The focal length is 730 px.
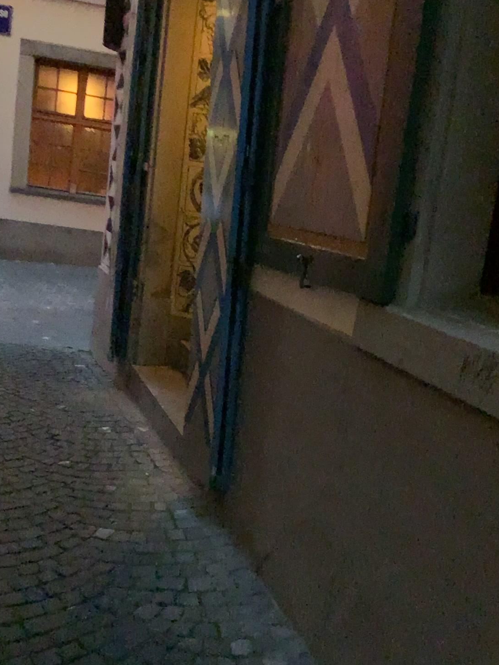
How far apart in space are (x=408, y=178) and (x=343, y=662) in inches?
51.5

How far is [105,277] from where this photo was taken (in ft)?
15.4

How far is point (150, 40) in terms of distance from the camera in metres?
4.36

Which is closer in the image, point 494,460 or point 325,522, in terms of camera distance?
point 494,460

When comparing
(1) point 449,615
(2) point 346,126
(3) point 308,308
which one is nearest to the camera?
(1) point 449,615

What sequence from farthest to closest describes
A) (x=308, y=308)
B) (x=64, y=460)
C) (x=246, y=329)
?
(x=64, y=460) → (x=246, y=329) → (x=308, y=308)

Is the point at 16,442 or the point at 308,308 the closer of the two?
the point at 308,308

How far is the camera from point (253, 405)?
271 cm

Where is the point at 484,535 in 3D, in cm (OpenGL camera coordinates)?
(48, -42, -150)

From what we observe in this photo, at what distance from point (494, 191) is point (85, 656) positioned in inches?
66.9

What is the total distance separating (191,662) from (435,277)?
1.28 m

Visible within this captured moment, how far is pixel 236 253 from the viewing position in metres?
2.72

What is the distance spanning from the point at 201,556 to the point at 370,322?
126 centimetres

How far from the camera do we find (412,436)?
5.75 feet

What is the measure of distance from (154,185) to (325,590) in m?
3.02

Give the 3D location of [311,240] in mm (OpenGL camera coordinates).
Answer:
(196, 289, -2272)

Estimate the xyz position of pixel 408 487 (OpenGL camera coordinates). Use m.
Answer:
(0.38, -0.37, -1.75)

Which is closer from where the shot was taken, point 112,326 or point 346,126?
point 346,126

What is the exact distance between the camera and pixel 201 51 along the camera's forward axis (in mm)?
4471

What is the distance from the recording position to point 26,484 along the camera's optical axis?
3.24 meters

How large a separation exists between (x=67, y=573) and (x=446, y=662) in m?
1.41

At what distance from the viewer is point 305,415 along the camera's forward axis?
2291 mm

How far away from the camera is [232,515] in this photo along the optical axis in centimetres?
291
